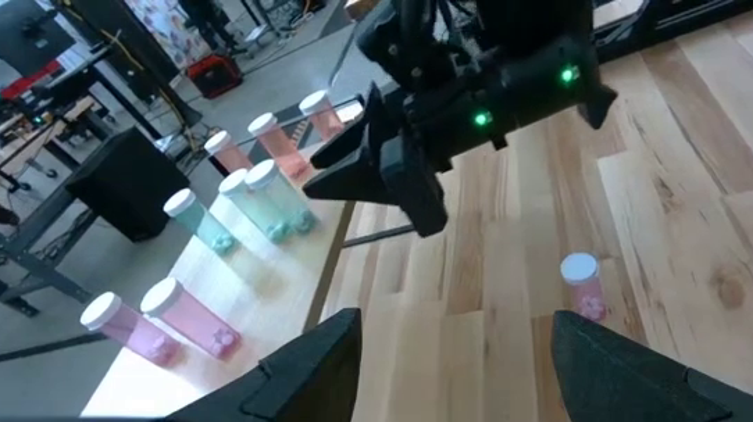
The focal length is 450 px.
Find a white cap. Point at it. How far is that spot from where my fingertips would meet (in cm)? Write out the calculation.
Where the fingertips would meet: at (465, 332), depth ~ 11.0 cm
White cap: at (580, 264), depth ~ 33.8 cm
Ahead = object depth - fingertip depth = 33.8 - 11.0 = 22.8 cm
Right of the fingertips ~ 10.7 cm
Down from the fingertips ~ -1.1 cm
Straight-line distance = sqrt(ahead**2 + right**2 + down**2) = sqrt(22.8**2 + 10.7**2 + (-1.1)**2) = 25.2 cm
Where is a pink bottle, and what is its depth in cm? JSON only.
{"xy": [107, 317], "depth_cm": 29.9}
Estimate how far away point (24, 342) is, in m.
2.856
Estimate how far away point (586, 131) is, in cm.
54.0
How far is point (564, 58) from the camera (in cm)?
26.1
